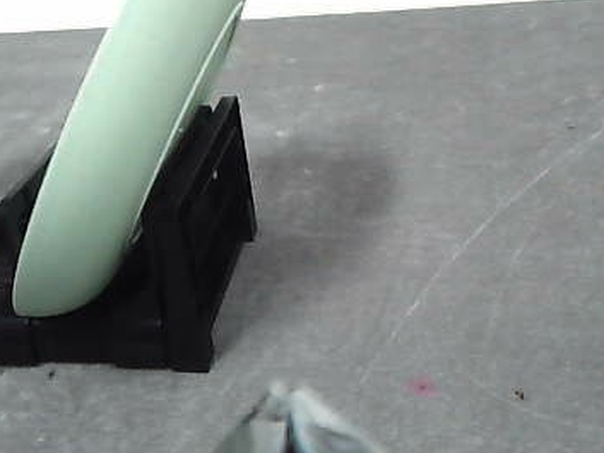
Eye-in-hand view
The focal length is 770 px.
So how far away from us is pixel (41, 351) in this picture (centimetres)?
33.6 centimetres
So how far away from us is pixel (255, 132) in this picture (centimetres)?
53.3 centimetres
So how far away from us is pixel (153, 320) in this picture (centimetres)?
32.0 centimetres
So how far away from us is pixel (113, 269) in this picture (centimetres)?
29.7 centimetres
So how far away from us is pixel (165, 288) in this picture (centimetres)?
30.5 centimetres
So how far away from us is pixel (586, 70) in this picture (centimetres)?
56.8 centimetres
